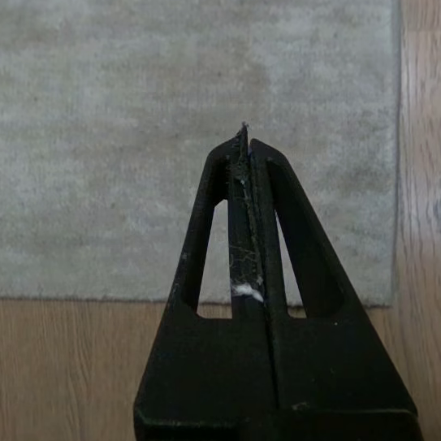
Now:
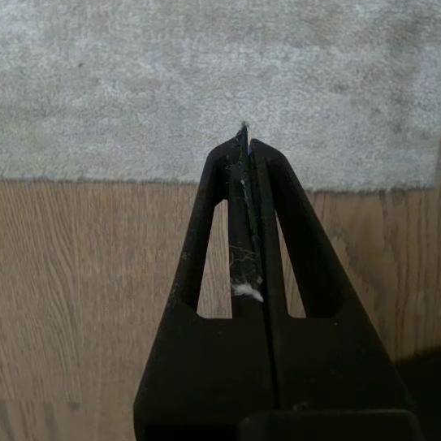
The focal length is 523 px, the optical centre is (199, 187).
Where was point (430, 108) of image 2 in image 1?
[378, 237]
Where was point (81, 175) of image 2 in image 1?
[105, 293]
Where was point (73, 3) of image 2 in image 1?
[112, 161]
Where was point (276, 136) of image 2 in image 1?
hidden
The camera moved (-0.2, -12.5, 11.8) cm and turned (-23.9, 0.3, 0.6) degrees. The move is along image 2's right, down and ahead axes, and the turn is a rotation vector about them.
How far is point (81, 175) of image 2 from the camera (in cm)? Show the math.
Same point in image 1: (105, 293)
Lens distortion: small
Corrected for the turn = (105, 293) rotated by (23.9, -0.3, -0.6) degrees = (102, 73)
Shift in y = 73 − 175 = -102 px
Pixels from centre = 73 − 187 = -114 px
Depth = (focal length × move down − pixels from centre × move ahead) / shift = (523 × (-12.5) − (-114) × 11.8) / (-102) = (-6537.5 − (-1345.2)) / (-102) = -5192.3 / (-102) = 50.9 cm
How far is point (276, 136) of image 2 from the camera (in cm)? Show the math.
Same point in image 1: hidden, so can't triangulate
Depth ≈ 48.5 cm
